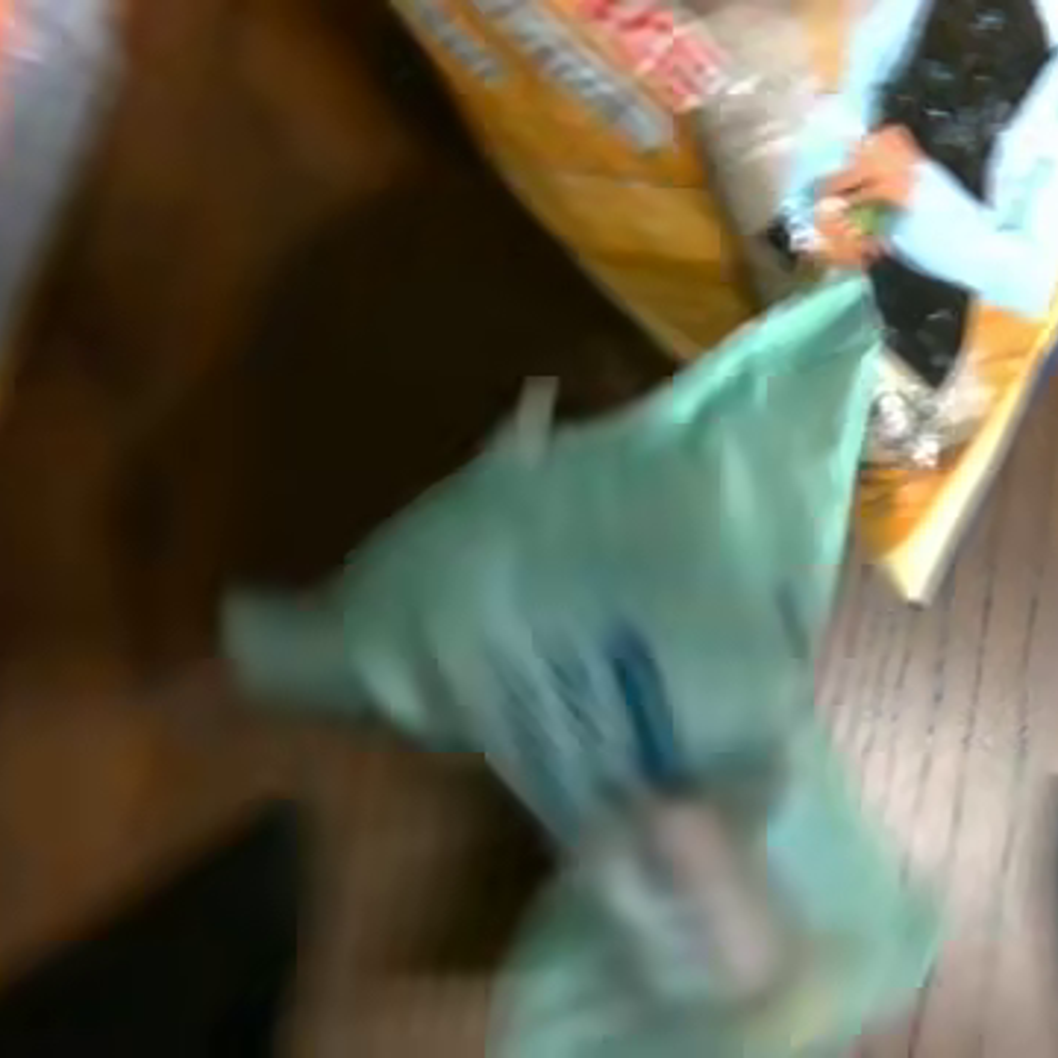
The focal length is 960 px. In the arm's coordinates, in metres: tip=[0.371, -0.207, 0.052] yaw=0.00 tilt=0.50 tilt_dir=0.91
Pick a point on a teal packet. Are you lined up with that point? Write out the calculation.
Teal packet: pixel (662, 618)
Spot straight below the gripper: (541, 724)
Offset right in the image: about -0.003 m
Offset up in the image: about 0.027 m
Image right, in the arm's axes = (cos(yaw), sin(yaw)) = (cos(0.00), sin(0.00)) = (1.000, 0.000)
Image up, in the arm's axes = (-sin(yaw), cos(yaw)) = (0.000, 1.000)
Move = offset right * image right + offset up * image up = -0.003 * (1.000, 0.000) + 0.027 * (0.000, 1.000) = (-0.003, 0.027) m
Goal = tip + move = (0.371, -0.207) + (-0.003, 0.027) = (0.368, -0.180) m
Length of the move = sqrt((-0.003)^2 + 0.027^2) = 0.027 m
Lined up (within 0.02 m)? 0.027 >= 0.02, so no
